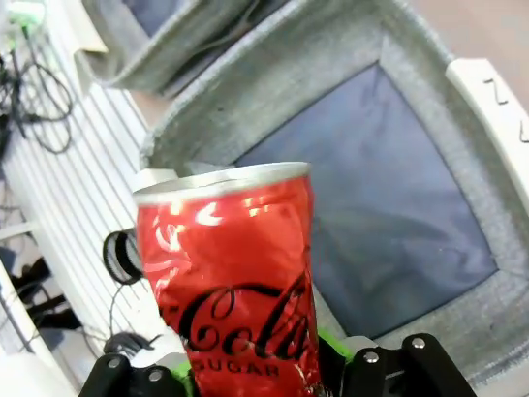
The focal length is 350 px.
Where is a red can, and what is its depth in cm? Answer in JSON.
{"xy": [223, 236], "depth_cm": 8.8}
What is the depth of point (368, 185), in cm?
29.1
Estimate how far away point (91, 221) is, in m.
0.62
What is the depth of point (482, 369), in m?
0.21
